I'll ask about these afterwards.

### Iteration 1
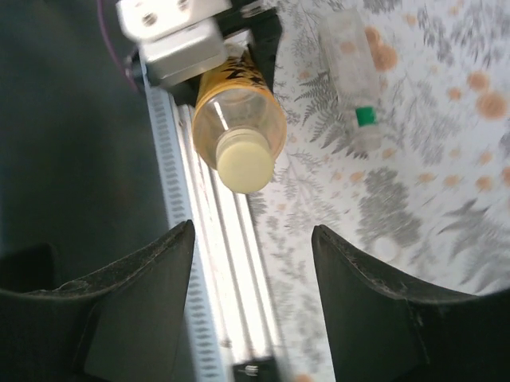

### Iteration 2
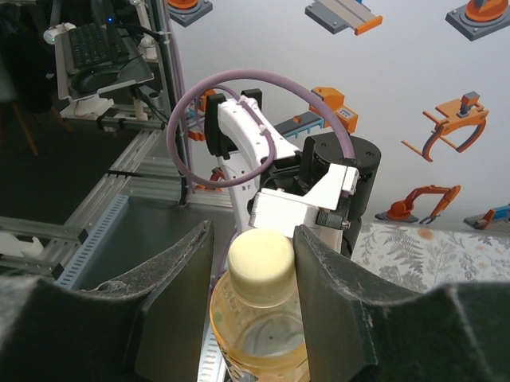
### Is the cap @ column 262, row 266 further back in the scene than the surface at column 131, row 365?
Yes

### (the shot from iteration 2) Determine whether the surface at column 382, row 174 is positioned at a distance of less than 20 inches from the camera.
No

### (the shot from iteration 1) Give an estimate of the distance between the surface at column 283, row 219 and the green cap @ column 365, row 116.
roughly 7.4 inches

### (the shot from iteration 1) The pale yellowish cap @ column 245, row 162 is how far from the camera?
Its depth is about 6.3 inches.

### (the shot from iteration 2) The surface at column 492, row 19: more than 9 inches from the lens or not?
Yes

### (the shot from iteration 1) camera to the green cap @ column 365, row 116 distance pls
About 16.8 inches.

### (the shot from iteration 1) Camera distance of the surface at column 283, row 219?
Somewhere near 18.7 inches.

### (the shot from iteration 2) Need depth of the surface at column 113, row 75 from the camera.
About 26.3 inches from the camera.

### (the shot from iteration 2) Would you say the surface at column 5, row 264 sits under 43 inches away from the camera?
Yes

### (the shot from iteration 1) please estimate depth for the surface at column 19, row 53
It's about 23.6 inches away.

